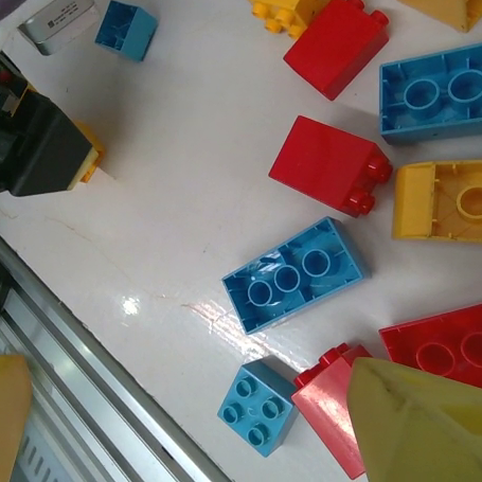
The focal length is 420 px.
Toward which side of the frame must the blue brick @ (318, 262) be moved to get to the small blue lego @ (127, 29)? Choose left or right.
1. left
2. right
1.
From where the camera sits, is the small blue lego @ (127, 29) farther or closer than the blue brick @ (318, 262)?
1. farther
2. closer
1.
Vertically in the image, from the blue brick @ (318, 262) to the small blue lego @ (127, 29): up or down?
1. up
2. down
1.
